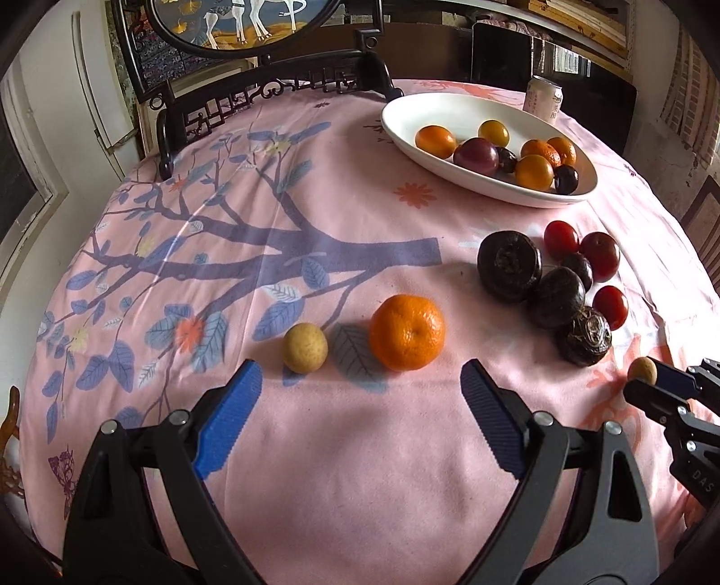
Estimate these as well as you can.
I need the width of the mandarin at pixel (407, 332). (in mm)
That'd be about 37 millimetres.
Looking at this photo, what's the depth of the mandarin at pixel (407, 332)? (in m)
Depth: 0.123 metres.
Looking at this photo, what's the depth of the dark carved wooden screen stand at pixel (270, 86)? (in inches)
I'd estimate 13.4 inches.
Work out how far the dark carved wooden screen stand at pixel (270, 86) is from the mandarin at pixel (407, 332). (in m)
I'd say 0.435 metres.
